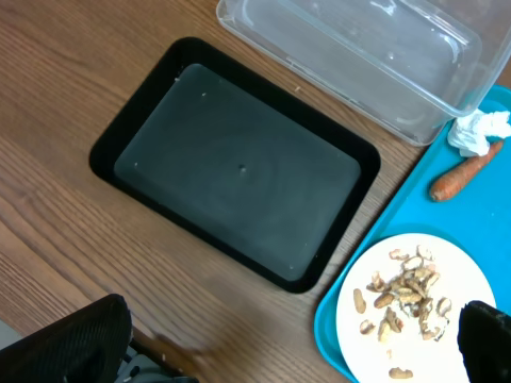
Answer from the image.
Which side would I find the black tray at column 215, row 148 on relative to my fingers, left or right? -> Left for the black tray at column 215, row 148.
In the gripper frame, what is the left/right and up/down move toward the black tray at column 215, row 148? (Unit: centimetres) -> Move 9.2 centimetres left and 5.8 centimetres down.
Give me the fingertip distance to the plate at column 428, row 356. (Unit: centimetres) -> My estimate: 35.7 centimetres.
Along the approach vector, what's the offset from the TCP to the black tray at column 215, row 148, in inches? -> Still 12.2 inches.
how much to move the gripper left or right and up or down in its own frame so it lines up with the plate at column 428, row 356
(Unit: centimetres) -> Shift 14.9 centimetres right and 26.1 centimetres down.
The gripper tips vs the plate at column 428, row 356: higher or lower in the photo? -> In the photo, the gripper tips appear higher than the plate at column 428, row 356.
